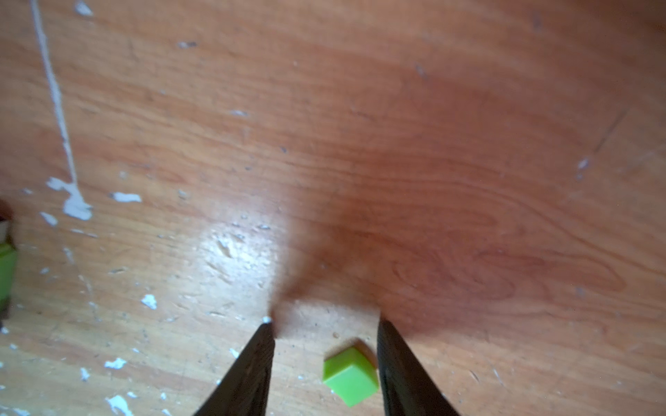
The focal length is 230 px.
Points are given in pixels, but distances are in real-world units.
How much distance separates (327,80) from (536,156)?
0.221 ft

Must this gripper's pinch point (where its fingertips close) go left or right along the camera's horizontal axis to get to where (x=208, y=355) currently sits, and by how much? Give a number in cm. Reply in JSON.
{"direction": "left", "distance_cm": 5.4}

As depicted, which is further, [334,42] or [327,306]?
[327,306]

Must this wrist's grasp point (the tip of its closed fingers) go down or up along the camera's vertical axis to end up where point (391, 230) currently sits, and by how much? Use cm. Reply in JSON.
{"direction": "up", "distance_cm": 4.2}

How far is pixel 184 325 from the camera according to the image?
0.102 metres

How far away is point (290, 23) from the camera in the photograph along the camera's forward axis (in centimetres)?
6.5

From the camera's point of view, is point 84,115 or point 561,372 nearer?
point 84,115

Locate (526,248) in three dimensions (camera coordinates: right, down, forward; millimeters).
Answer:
(70, 15, 81)

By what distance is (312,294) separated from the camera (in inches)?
3.64

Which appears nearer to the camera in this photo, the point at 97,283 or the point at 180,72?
the point at 180,72

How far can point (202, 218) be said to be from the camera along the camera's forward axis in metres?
0.085

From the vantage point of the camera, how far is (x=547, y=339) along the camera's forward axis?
0.092 m

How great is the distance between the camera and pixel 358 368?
96 mm

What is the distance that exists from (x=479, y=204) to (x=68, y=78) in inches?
5.40

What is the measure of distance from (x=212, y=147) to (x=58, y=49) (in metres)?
0.052

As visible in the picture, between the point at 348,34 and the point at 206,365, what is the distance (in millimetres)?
137

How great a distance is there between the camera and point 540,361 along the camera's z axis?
3.78 inches

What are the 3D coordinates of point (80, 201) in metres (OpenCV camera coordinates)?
(-0.091, -0.001, 0.086)

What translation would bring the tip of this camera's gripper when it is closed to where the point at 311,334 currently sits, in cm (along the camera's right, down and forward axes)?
(-0.7, 0.1, 0.4)

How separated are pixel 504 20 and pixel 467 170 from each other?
0.123 ft

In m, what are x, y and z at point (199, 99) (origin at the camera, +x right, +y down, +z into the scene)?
(-0.039, -0.030, 0.072)

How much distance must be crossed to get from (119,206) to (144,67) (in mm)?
48

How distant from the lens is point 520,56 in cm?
6.4

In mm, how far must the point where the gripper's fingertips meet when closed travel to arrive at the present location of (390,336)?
25

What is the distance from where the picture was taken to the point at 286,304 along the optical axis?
0.311 ft
